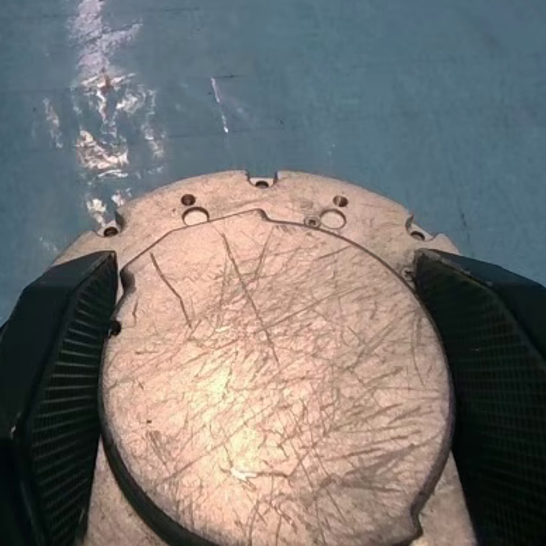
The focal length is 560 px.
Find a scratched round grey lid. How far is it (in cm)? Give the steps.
Position in the image: (277, 391)
Edge pixels: (103, 377), (448, 377)
Size in the image = 448 - 103 = 345 px
True size ≈ 5.2 cm
Distance from the camera = focal length · true size / size in the image = 560 · 5.2 / 345 = 8.4 cm
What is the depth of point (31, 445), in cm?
6.1
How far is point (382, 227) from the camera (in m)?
0.108
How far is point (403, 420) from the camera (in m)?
0.078
